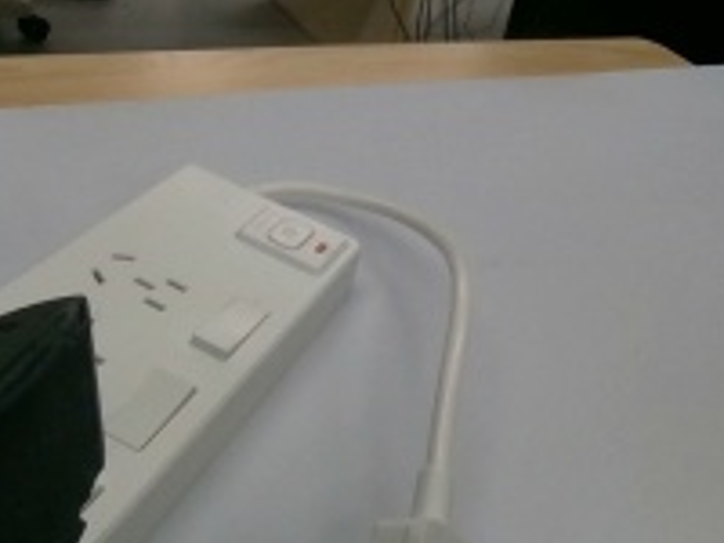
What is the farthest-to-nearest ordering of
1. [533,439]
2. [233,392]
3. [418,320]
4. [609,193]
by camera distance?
[609,193]
[418,320]
[533,439]
[233,392]

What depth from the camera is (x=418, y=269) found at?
35.7cm

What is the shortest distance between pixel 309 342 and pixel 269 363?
3.7 cm

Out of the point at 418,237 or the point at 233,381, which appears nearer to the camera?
the point at 233,381

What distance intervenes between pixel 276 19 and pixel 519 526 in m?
2.081

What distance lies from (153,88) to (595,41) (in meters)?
0.432

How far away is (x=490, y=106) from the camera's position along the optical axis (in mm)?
514

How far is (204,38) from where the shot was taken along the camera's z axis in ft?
6.515

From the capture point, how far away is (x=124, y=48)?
184.1cm

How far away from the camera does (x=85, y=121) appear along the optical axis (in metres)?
0.391

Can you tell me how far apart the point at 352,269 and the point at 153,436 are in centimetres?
12.2

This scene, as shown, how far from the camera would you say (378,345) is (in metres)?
0.313

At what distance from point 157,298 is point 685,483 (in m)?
0.204

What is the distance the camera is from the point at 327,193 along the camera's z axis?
14.56 inches

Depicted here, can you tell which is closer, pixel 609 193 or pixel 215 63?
pixel 609 193

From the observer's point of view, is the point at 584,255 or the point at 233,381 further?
the point at 584,255

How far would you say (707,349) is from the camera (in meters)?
0.359

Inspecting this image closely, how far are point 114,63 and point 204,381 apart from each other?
31.5cm

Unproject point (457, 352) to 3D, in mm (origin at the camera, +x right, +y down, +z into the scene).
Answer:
(30, 26, 250)

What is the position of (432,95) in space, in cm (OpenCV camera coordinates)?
(4.5, -11.2, 50.4)

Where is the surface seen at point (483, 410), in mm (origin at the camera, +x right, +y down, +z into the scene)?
(46, 53, 297)

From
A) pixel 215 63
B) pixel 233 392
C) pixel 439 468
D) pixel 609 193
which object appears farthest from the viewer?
pixel 215 63

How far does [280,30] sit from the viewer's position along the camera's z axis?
6.929 feet
